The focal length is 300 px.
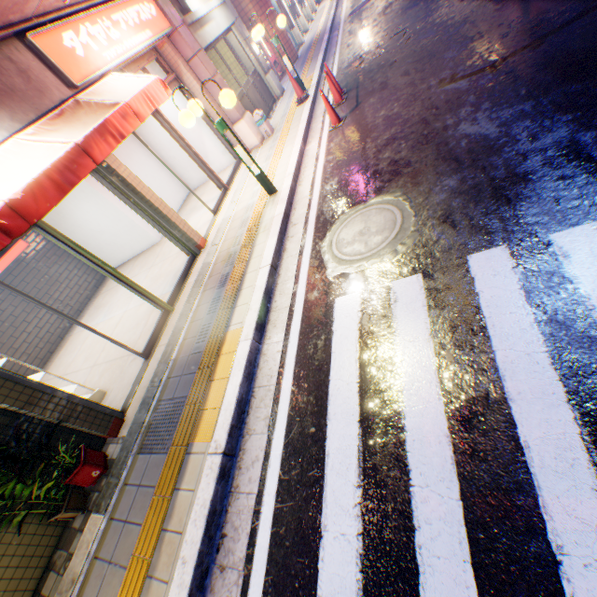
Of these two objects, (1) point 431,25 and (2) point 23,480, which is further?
(1) point 431,25

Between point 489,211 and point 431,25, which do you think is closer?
point 489,211

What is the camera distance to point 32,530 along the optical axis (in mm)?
3623

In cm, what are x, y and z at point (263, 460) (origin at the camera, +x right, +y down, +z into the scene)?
(-35, 164, 303)

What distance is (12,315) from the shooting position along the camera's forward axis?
822 cm

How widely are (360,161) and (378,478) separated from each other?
5.06 m

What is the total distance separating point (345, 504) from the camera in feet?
7.82

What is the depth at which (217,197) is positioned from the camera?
341 inches

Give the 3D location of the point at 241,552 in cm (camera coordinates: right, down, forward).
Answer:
(-50, 223, 262)

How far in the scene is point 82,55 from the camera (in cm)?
500

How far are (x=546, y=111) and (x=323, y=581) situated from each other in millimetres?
5351

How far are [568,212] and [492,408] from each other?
1.97m

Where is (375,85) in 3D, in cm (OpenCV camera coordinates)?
(188, -521, 730)

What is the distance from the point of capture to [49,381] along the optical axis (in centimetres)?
767

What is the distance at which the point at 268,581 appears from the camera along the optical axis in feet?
7.80

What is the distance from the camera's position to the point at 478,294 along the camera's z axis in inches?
109

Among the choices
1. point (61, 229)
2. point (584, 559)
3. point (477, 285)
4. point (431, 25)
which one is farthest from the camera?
point (61, 229)

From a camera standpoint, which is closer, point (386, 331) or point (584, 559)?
point (584, 559)

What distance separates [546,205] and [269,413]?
3.52 meters

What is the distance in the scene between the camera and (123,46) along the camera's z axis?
19.0ft

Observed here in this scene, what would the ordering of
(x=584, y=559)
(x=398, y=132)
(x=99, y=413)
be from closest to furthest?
(x=584, y=559)
(x=99, y=413)
(x=398, y=132)

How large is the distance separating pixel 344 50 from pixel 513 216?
11640 millimetres

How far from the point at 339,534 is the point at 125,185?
6.30 meters
